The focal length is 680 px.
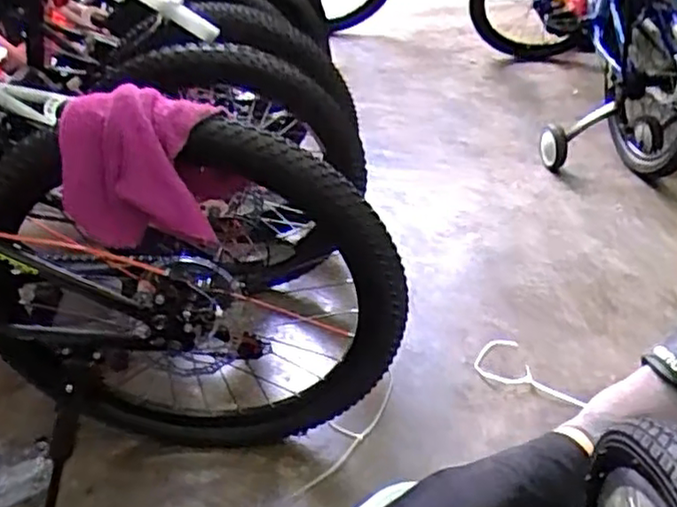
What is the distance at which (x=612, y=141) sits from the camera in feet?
5.722

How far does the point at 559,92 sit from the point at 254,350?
4.949 feet

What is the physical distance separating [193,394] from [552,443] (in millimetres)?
624

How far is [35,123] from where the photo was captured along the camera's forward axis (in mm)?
993

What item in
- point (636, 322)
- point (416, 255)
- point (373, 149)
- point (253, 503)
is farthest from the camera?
point (373, 149)

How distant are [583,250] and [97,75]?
1.003 m

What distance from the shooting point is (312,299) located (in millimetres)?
1310

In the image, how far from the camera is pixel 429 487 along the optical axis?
609 mm

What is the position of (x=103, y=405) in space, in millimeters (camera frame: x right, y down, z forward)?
(-341, 220, 987)

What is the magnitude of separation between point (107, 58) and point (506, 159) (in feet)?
3.440

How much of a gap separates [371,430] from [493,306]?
38.6cm

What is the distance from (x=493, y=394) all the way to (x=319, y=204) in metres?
0.517

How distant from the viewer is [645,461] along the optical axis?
363 millimetres

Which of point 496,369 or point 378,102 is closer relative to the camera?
point 496,369

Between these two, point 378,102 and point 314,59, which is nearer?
point 314,59

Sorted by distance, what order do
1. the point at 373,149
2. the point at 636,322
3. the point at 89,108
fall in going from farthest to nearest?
the point at 373,149, the point at 636,322, the point at 89,108

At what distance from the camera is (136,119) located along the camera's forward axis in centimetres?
65.2

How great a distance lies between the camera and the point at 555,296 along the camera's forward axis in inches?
51.16

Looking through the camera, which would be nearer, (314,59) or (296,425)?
(296,425)

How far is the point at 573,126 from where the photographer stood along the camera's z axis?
170.9 centimetres

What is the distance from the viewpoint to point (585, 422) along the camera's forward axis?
2.218ft

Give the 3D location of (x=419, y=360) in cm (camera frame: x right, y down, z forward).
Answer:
(13.7, 18.1, 115.7)

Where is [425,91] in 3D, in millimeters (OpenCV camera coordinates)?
(252, -469, 1970)
